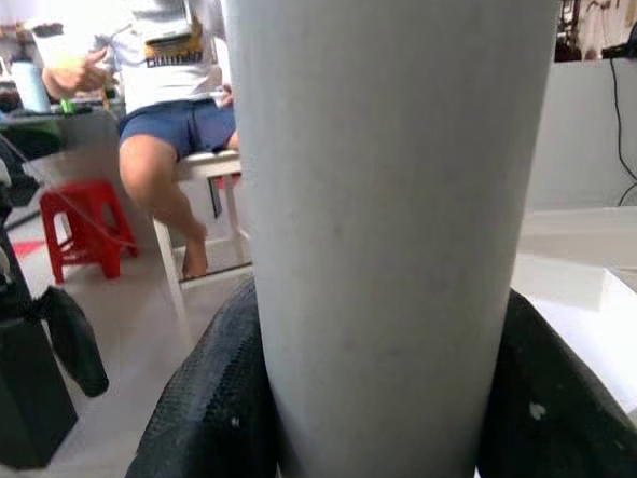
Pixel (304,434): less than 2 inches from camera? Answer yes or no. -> No.
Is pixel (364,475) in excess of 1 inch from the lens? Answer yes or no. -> Yes.
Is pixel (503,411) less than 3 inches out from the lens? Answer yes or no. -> Yes.
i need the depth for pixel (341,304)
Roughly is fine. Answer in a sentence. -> The distance from the camera to pixel (341,304) comes out to 2 inches.
